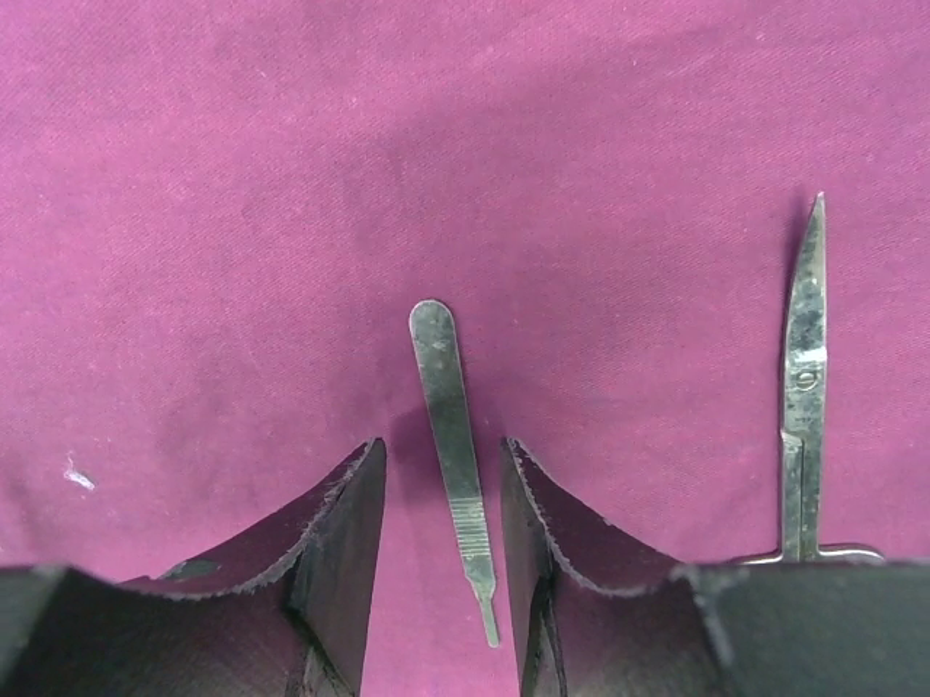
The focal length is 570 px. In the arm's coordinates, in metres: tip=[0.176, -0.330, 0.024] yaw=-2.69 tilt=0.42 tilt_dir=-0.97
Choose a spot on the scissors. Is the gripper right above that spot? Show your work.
Scissors: pixel (805, 325)
Going straight down, the gripper lands at: (446, 429)
Offset right in the image ≈ 0.089 m
Offset up in the image ≈ 0.034 m
Image right, in the arm's axes = (cos(yaw), sin(yaw)) = (cos(-2.69), sin(-2.69)) = (-0.900, -0.436)
Image up, in the arm's axes = (-sin(yaw), cos(yaw)) = (0.436, -0.900)
Move = offset right × image right + offset up × image up = 0.089 × (-0.900, -0.436) + 0.034 × (0.436, -0.900) = (-0.065, -0.069) m
Goal = tip + move = (0.176, -0.330) + (-0.065, -0.069) = (0.111, -0.399) m
Length of the move = √((-0.065)² + (-0.069)²) = 0.095 m
Lined up (within 0.02 m)? 0.095 ≥ 0.02, so no
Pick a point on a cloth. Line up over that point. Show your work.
Cloth: pixel (243, 180)
Going straight down, the gripper lands at: (446, 429)
Offset right in the image ≈ -0.047 m
Offset up in the image ≈ 0.066 m
Image right, in the arm's axes = (cos(yaw), sin(yaw)) = (cos(-2.69), sin(-2.69)) = (-0.900, -0.436)
Image up, in the arm's axes = (-sin(yaw), cos(yaw)) = (0.436, -0.900)
Move = offset right × image right + offset up × image up = -0.047 × (-0.900, -0.436) + 0.066 × (0.436, -0.900) = (0.071, -0.039) m
Goal = tip + move = (0.176, -0.330) + (0.071, -0.039) = (0.247, -0.369) m
Length of the move = √(0.071² + (-0.039)²) = 0.081 m
Lined up before moving (within 0.02 m)? 0.081 ≥ 0.02, so no
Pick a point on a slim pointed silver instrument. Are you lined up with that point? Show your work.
Slim pointed silver instrument: pixel (430, 318)
Going straight down, the gripper lands at: (446, 429)
Offset right in the image ≈ -0.003 m
Offset up in the image ≈ 0.033 m
Image right, in the arm's axes = (cos(yaw), sin(yaw)) = (cos(-2.69), sin(-2.69)) = (-0.900, -0.436)
Image up, in the arm's axes = (-sin(yaw), cos(yaw)) = (0.436, -0.900)
Move = offset right × image right + offset up × image up = -0.003 × (-0.900, -0.436) + 0.033 × (0.436, -0.900) = (0.017, -0.028) m
Goal = tip + move = (0.176, -0.330) + (0.017, -0.028) = (0.193, -0.358) m
Length of the move = √(0.017² + (-0.028)²) = 0.033 m
Lined up (within 0.02 m)? 0.033 ≥ 0.02, so no
